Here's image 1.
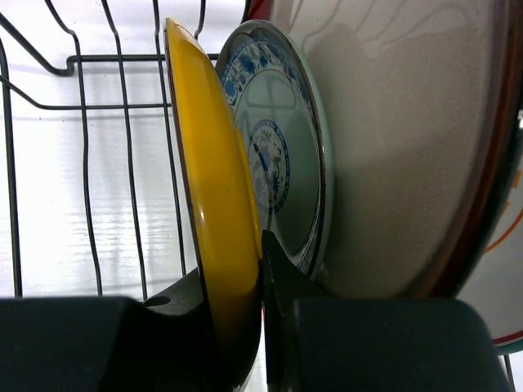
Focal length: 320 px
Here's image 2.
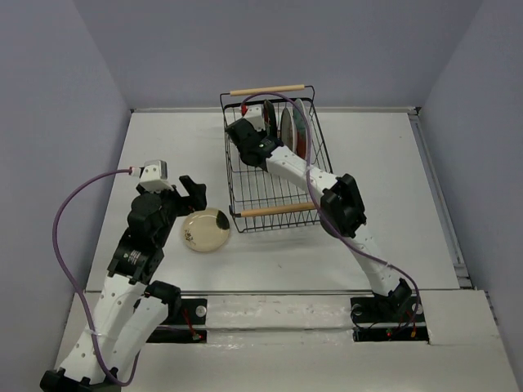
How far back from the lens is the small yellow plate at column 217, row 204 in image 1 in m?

0.083 meters.

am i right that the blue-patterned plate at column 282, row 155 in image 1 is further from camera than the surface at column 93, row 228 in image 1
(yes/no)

No.

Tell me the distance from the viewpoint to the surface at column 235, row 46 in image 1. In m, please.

0.177 meters.

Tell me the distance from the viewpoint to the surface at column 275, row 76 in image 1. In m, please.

0.152 meters.

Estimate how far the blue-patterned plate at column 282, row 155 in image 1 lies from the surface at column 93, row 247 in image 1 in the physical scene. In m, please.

0.151 meters.

